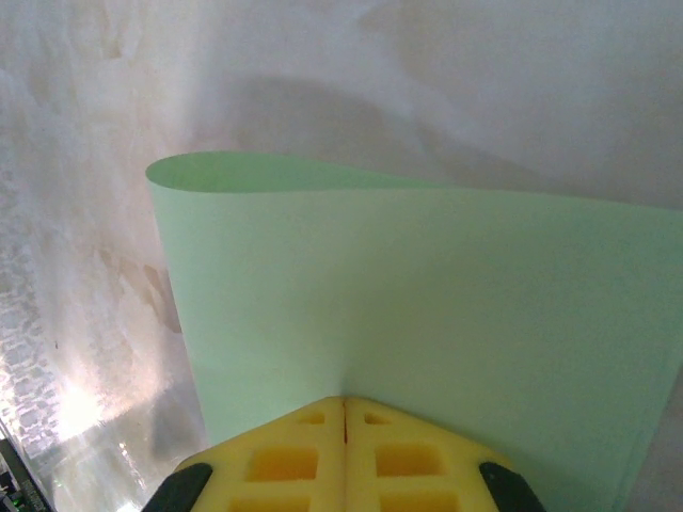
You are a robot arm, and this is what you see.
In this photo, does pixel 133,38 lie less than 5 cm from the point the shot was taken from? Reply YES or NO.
NO
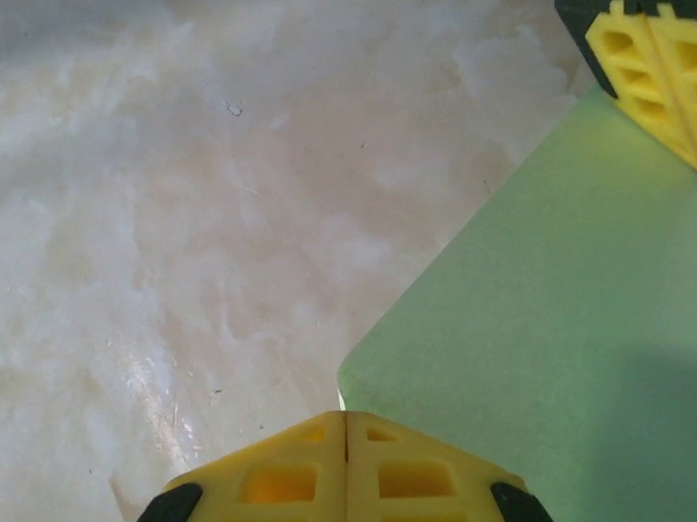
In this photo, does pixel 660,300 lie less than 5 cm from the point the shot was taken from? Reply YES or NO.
NO
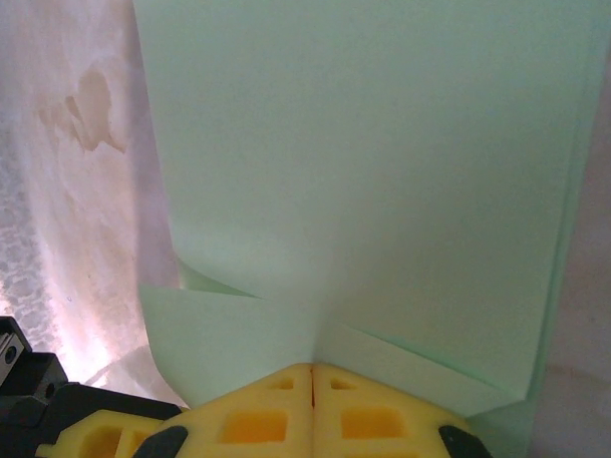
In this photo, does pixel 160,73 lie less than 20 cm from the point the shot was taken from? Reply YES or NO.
YES
